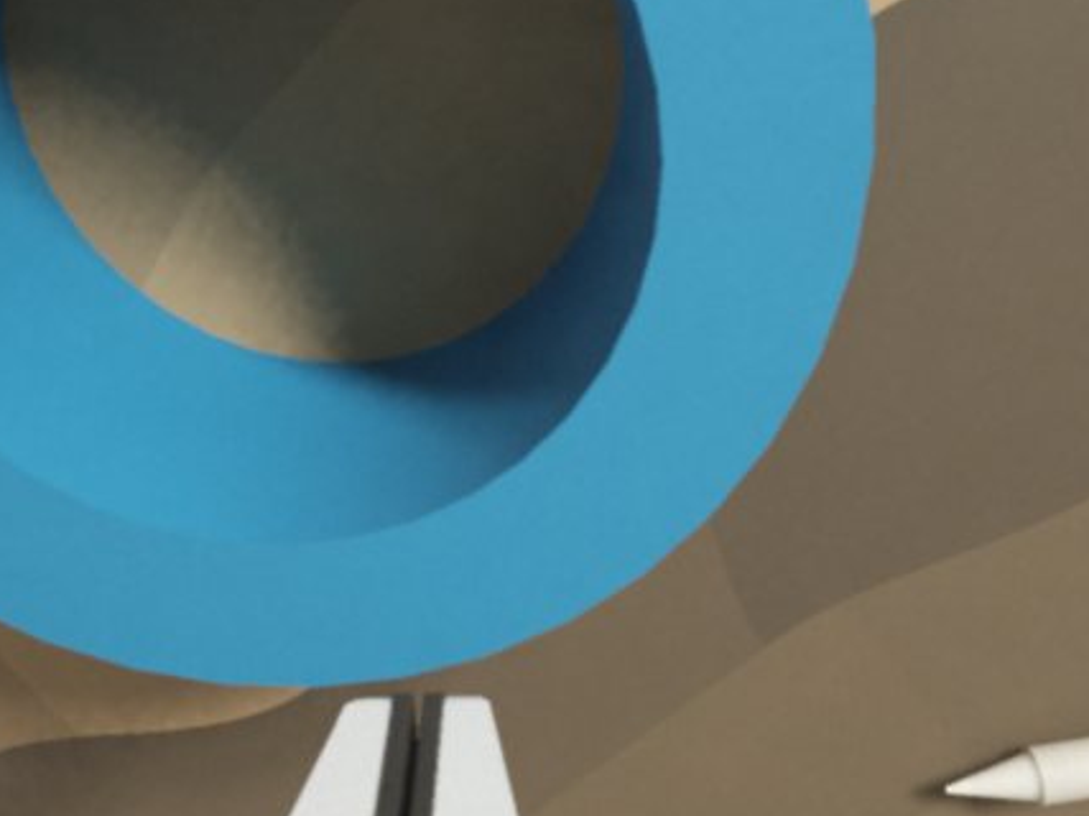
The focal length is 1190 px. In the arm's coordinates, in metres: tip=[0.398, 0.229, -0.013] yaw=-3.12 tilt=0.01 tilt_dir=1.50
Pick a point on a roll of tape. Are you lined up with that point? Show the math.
Roll of tape: at (207, 450)
Spot straight below the gripper: (441, 564)
Gap right in the image ≈ -0.028 m
Gap up in the image ≈ 0.005 m
Image right, in the arm's axes = (cos(yaw), sin(yaw)) = (cos(-3.12), sin(-3.12)) = (-1.000, -0.022)
Image up, in the arm's axes = (-sin(yaw), cos(yaw)) = (0.022, -1.000)
Move = gap right · image right + gap up · image up = -0.028 · (-1.000, -0.022) + 0.005 · (0.022, -1.000) = (0.028, -0.004) m
Target = tip + move = (0.398, 0.229) + (0.028, -0.004) = (0.426, 0.225) m
Length of the move = √(0.028² + (-0.004)²) = 0.028 m
Lined up (within 0.02 m)? 0.028 ≥ 0.02, so no
